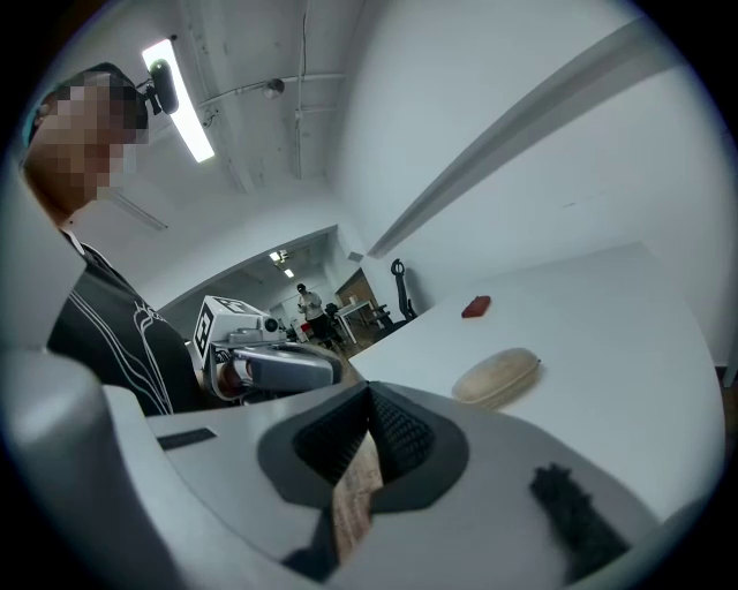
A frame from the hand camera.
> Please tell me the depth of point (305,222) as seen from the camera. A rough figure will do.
About 2.3 meters.
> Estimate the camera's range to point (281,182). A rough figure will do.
About 2.3 meters.
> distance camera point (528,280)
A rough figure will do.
About 0.6 meters.
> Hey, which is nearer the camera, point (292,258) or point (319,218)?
Point (319,218).
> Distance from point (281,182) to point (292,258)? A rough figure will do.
About 2.9 meters.
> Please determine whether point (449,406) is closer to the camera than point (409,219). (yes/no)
Yes.
